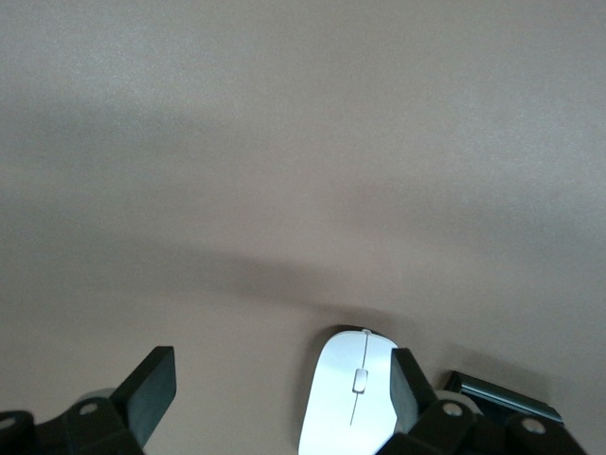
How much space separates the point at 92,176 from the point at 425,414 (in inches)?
8.79

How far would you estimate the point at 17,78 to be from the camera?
214mm

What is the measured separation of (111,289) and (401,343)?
0.642ft

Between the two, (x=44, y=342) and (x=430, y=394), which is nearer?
(x=430, y=394)

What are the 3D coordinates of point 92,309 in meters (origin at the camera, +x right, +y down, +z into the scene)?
(-0.145, 0.053, 0.247)

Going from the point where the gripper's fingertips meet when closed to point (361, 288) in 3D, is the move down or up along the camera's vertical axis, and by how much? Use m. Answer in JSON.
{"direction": "up", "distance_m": 0.026}

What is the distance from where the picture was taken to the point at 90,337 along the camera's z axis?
0.828ft

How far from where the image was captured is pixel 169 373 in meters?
0.146

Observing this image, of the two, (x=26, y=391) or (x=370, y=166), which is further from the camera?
(x=26, y=391)

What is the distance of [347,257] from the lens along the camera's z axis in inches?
8.98

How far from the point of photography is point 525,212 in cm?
21.5

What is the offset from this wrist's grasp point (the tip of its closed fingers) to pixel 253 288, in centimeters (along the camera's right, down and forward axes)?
(-2.4, -2.6, 7.2)

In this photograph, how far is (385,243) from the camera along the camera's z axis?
224 mm

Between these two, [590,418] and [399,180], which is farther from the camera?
[590,418]

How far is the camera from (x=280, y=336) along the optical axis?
0.244 meters

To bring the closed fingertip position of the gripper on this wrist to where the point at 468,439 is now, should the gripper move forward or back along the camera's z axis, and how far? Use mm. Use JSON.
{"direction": "back", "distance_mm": 69}

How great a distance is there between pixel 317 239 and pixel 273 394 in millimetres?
116

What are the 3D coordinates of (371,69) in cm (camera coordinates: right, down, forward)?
(3.6, -9.0, 20.2)

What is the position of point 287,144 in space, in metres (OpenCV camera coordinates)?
(-0.011, -0.051, 0.214)

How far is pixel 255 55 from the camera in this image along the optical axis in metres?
0.204

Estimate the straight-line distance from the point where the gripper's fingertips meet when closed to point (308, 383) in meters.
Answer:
0.098

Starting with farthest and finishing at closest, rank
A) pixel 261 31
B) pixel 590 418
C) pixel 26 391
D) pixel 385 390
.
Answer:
pixel 26 391
pixel 590 418
pixel 385 390
pixel 261 31

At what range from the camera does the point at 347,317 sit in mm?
238

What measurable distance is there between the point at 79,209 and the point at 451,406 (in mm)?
233

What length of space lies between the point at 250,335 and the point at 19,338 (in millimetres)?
165

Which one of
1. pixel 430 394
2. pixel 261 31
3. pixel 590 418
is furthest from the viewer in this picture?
pixel 590 418

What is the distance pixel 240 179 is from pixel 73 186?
10.6cm
